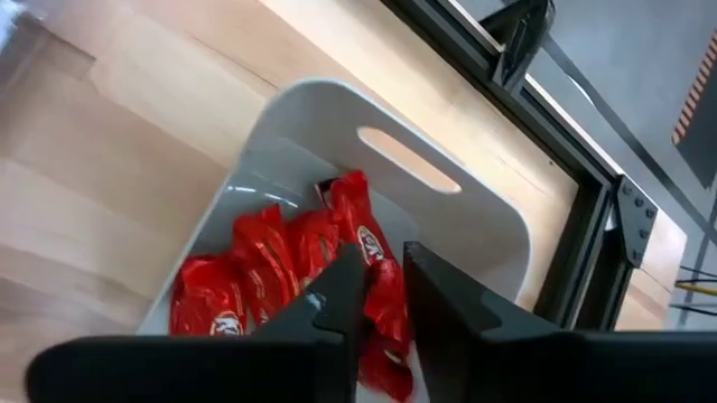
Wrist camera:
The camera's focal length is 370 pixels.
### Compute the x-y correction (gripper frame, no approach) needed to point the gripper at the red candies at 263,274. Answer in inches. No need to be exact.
Approximately 2 in left and 2 in down.

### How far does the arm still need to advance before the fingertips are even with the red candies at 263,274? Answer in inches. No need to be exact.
2 in along the approach axis.

